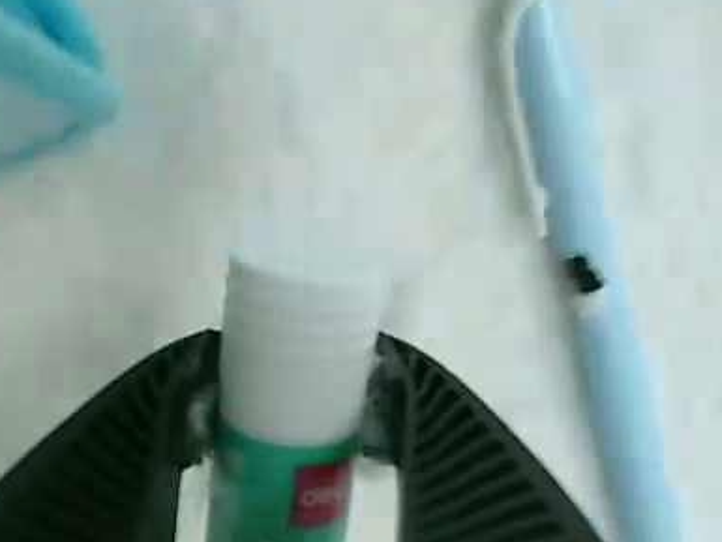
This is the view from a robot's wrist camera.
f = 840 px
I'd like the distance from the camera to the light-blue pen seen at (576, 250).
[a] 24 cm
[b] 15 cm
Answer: a
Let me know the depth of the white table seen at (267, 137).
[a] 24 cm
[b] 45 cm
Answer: a
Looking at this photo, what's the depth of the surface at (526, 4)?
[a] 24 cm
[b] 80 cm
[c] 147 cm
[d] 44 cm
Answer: a
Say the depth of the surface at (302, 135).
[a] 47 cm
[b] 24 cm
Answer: b
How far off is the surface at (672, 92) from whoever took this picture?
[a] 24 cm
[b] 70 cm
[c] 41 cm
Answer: a
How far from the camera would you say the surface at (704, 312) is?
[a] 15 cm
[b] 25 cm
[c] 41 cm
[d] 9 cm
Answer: b
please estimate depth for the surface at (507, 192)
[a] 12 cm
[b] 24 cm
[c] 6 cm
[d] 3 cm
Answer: b
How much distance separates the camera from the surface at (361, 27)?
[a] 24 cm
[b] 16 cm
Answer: a
